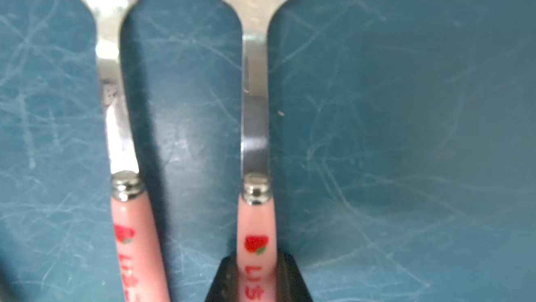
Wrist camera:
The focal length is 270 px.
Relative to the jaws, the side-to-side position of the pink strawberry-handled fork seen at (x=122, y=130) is 1.5 in left.
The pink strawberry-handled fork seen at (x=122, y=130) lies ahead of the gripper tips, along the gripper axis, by 0.2 in.
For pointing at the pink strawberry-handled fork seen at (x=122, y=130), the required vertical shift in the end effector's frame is up.
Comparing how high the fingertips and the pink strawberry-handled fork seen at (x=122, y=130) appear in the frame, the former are lower.
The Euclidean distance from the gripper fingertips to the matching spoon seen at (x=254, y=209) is 1.2 in.
